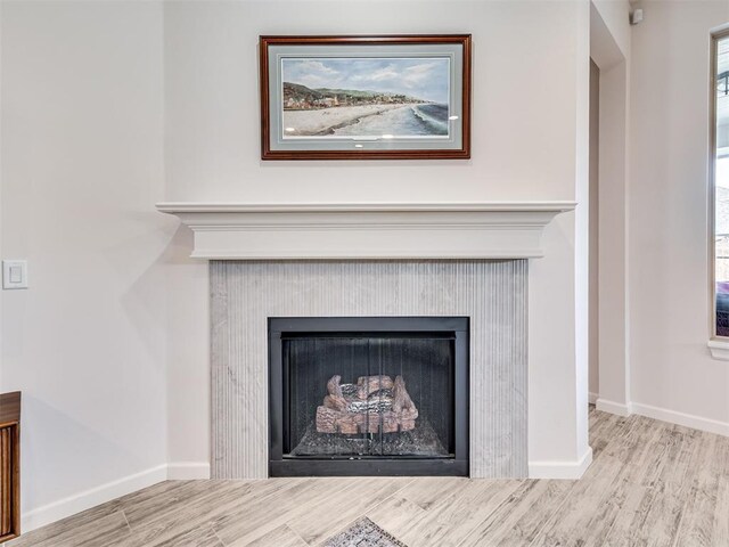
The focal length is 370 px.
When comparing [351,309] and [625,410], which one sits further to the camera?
[625,410]

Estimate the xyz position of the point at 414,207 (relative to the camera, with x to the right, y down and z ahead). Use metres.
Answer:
(0.22, -0.30, 1.68)

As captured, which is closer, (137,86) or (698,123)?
(137,86)

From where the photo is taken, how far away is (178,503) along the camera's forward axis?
1.71 metres

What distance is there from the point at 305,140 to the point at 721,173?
2586 mm

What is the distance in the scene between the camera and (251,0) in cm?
185

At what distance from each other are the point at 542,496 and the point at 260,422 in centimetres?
140

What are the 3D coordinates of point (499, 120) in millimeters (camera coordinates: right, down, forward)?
(676, -767, 1863)

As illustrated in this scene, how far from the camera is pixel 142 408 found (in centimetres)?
185

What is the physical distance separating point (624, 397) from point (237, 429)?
8.51ft

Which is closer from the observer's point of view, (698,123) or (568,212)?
(568,212)

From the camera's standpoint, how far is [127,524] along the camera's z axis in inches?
62.2

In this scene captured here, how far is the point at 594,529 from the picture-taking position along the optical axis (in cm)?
154

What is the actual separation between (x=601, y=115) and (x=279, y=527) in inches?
128

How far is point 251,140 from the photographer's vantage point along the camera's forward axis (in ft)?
6.14

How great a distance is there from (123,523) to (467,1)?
2882mm

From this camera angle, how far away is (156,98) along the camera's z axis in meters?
1.86

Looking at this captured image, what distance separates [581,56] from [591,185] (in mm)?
1153

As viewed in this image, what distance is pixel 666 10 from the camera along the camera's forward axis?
8.02 feet

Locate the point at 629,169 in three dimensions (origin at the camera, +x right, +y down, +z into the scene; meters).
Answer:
(1.85, -0.73, 2.60)

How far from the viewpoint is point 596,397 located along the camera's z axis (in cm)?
280
